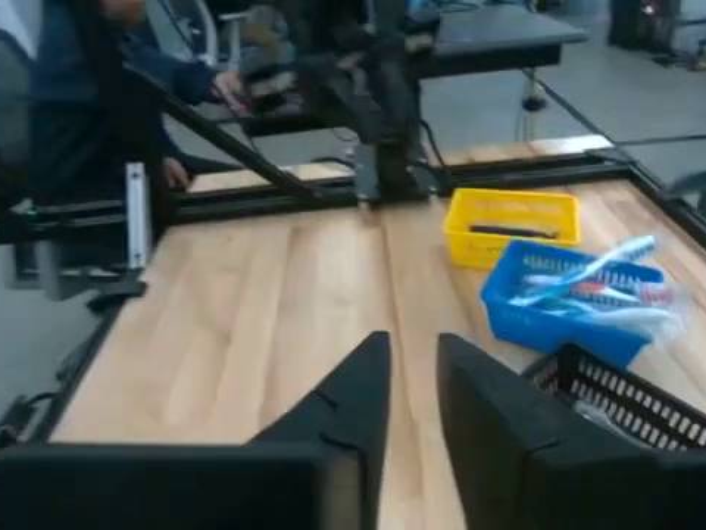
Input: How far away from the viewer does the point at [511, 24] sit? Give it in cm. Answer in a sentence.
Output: The camera is separated from the point at [511, 24] by 108.2 cm.
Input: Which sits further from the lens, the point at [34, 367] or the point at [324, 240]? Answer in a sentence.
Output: Of the point at [324, 240] and the point at [34, 367], the camera is farther from the point at [34, 367].
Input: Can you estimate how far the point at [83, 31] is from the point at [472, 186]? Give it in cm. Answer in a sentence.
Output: From the point at [472, 186] to the point at [83, 31] it is 55.1 cm.
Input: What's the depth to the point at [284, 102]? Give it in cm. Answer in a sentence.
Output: In this image, the depth of the point at [284, 102] is roughly 41.6 cm.
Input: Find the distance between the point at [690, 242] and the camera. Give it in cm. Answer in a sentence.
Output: The z-distance from the camera to the point at [690, 242] is 57.9 cm.
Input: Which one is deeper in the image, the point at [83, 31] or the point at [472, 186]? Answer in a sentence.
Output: Given the point at [472, 186] and the point at [83, 31], the farther one from the lens is the point at [472, 186].
